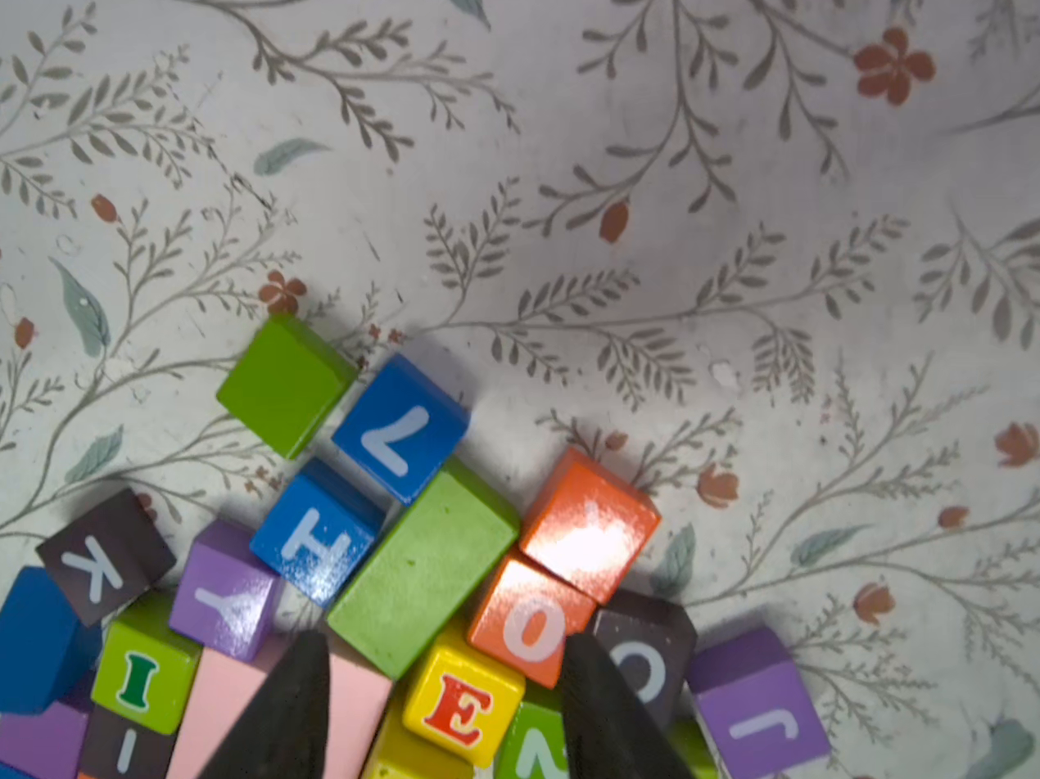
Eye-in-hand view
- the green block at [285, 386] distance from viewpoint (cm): 16.1
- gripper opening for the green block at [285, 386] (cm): 2.9
